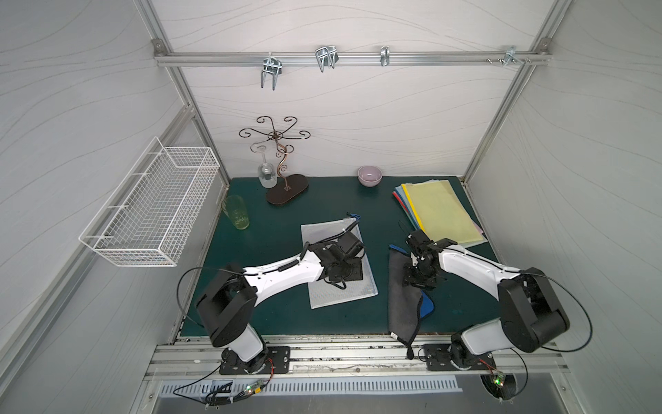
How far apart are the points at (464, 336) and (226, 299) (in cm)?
58.3
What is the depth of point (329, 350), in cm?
77.3
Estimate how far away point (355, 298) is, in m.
0.869
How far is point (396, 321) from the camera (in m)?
0.811
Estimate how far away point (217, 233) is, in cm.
107.2
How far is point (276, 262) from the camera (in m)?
0.527
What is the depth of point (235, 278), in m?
0.485
